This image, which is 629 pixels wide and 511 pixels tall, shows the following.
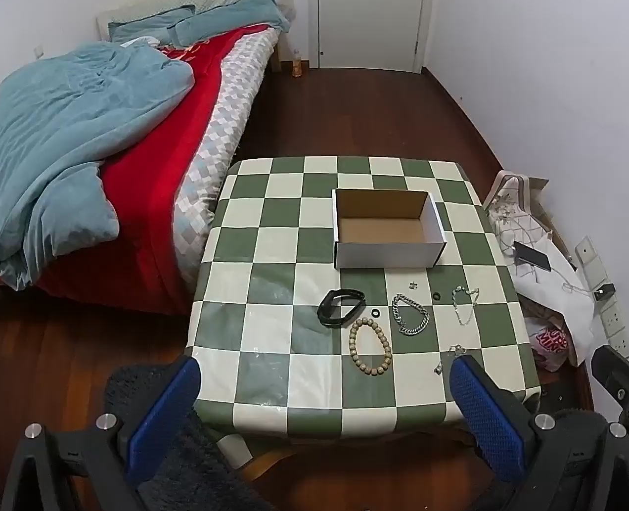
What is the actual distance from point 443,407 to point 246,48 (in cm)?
157.9

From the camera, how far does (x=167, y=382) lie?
0.283 ft

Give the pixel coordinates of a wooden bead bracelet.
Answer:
(370,347)

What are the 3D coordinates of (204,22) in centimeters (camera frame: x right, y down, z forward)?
(-72.7, -152.8, 145.4)

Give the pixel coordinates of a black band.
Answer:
(342, 307)

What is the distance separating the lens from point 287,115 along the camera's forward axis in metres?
1.645

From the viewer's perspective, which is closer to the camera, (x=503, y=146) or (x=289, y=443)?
(x=289, y=443)

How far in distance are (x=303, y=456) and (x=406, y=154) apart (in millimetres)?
1364

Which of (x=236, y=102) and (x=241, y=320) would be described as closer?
(x=241, y=320)

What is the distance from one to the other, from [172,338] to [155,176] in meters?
0.535

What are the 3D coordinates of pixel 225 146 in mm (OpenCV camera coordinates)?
(-240, -294, 753)

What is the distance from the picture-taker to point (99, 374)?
793 millimetres

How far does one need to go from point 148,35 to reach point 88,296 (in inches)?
76.44

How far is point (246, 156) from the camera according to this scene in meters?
1.411

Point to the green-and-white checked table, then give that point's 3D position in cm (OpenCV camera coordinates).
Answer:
(271, 377), at (-6.2, 17.2, 40.2)

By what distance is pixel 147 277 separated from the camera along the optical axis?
624 mm

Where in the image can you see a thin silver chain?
(464,303)

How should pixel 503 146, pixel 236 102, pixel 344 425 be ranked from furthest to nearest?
pixel 503 146 > pixel 236 102 > pixel 344 425

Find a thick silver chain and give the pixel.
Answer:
(410, 314)

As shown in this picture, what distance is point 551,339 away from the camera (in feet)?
2.174

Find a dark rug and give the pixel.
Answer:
(202, 500)

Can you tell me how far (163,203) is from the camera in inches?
21.84

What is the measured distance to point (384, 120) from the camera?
1609 millimetres
